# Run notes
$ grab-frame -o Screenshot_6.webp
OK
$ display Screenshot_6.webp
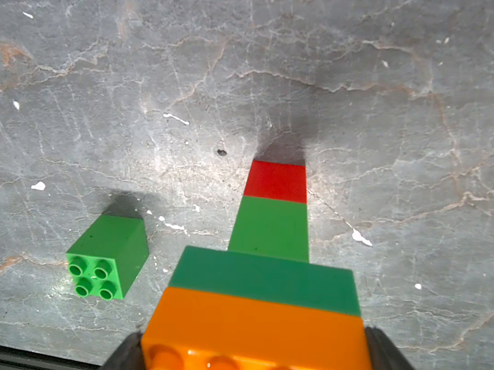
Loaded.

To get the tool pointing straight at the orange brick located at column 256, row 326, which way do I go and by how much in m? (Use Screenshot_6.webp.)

0.001 meters left, then 0.010 meters up

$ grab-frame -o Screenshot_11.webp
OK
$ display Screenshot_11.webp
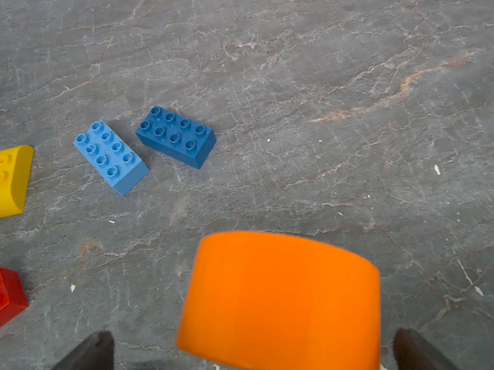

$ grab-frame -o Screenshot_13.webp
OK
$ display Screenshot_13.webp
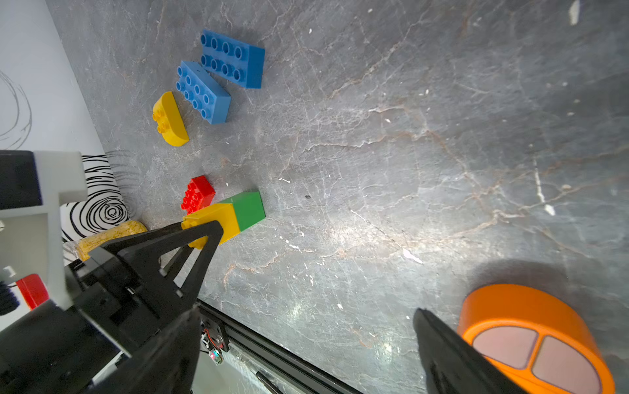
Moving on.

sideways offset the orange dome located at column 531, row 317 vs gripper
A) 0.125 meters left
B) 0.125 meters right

B) 0.125 meters right

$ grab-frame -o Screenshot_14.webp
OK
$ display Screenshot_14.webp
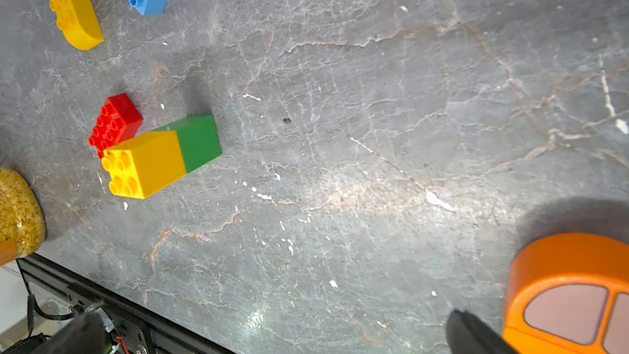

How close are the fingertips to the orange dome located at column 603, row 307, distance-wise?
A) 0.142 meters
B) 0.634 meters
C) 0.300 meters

A) 0.142 meters

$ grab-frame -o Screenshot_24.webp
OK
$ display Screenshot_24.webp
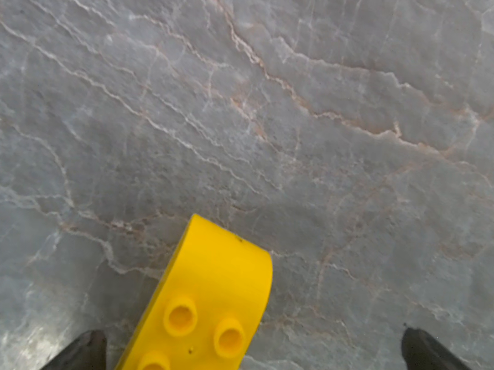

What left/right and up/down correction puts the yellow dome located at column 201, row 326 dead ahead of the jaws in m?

0.017 meters left, then 0.008 meters up

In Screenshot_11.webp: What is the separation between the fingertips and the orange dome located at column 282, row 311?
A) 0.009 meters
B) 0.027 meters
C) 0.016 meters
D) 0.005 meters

B) 0.027 meters

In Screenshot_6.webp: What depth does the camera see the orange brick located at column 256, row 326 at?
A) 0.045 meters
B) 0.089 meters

B) 0.089 meters

